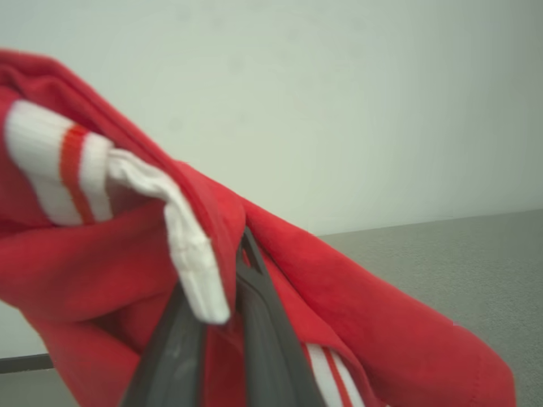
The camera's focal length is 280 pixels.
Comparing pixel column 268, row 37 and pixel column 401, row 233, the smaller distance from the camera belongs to pixel column 268, row 37.
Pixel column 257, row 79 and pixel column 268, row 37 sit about 7.0cm from each other.
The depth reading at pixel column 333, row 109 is 56.5cm.
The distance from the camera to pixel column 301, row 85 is 53.8cm.
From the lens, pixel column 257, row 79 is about 51.9cm away.
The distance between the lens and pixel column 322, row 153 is 59.1cm.
